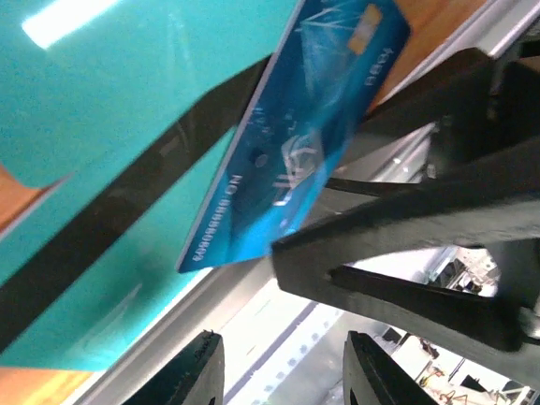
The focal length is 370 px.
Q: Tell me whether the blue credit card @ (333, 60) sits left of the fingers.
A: no
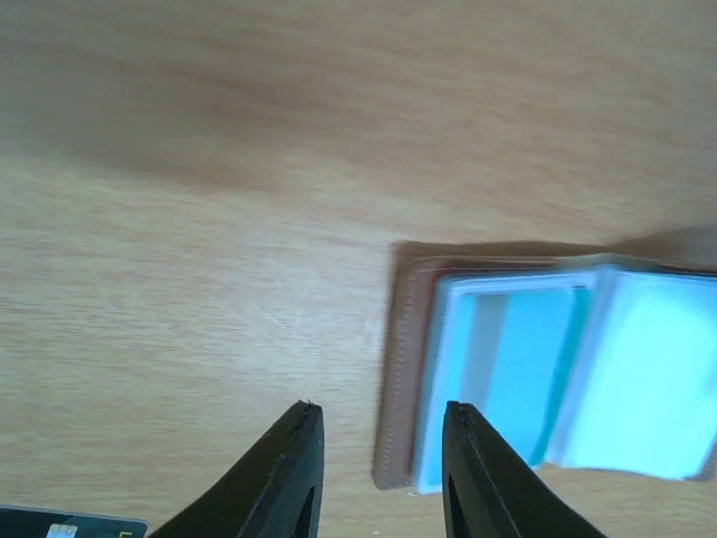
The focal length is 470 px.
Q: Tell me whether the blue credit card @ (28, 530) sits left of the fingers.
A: yes
